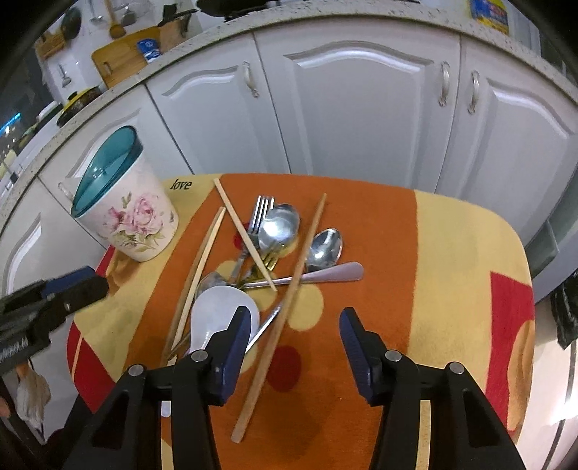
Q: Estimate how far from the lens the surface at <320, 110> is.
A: I'd estimate 456 millimeters.
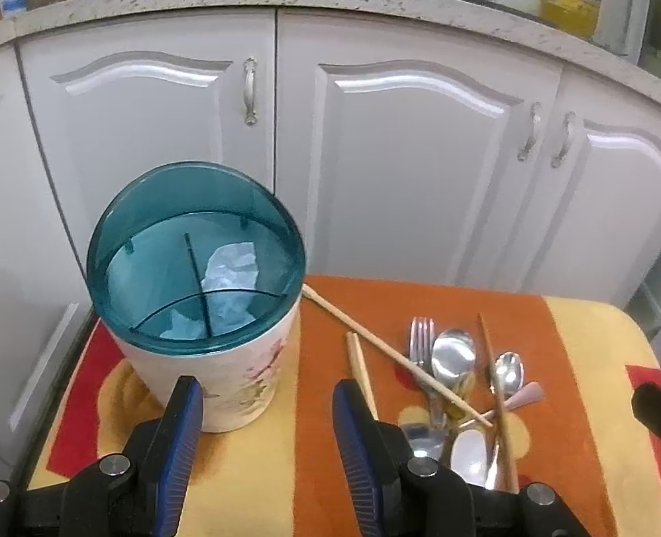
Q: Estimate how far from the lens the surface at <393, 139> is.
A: I'd estimate 621 millimeters.
